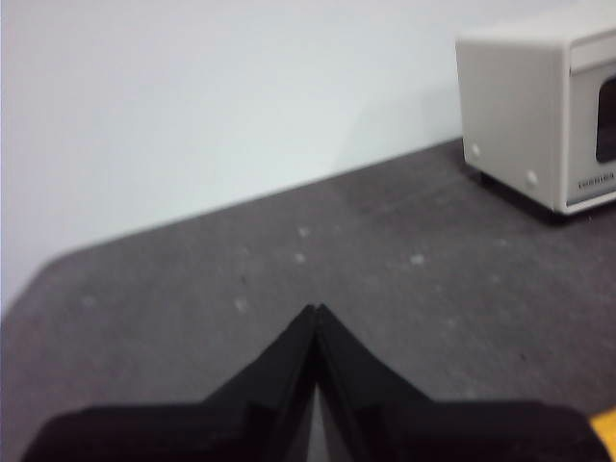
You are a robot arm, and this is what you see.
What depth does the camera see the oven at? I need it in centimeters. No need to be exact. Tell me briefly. Estimated at 46 cm.
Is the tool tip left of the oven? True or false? true
